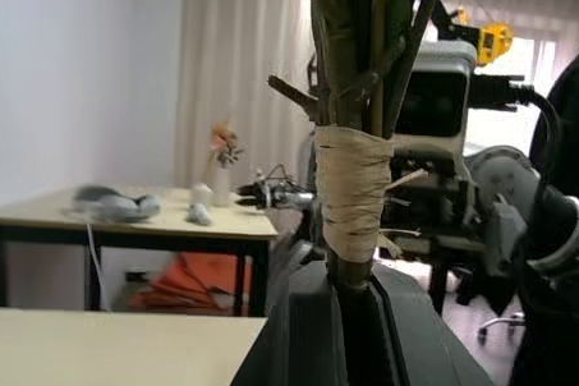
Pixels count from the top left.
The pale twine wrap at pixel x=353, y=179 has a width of 10 millimetres.
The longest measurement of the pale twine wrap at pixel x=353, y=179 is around 21 millimetres.
